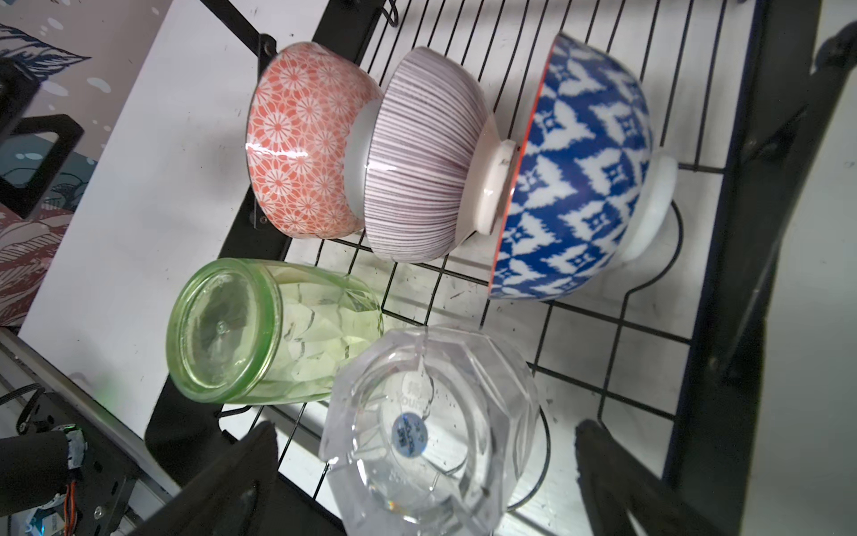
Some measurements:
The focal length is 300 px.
1. Edge to edge, how wide is the grey striped bowl at <433, 116>?
Roughly 4.5 cm.
2. Estimate the distance that separates the pink patterned bowl at <317, 99> and the grey striped bowl at <433, 116>.
Roughly 6.7 cm.
